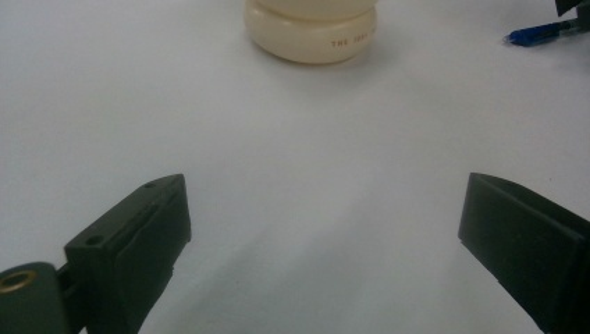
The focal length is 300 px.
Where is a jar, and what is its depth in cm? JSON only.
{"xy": [311, 32], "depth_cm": 19.9}
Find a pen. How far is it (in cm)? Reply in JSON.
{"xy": [540, 34], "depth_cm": 26.7}
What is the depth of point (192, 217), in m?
0.140
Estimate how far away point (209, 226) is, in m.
0.138
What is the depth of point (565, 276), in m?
0.061
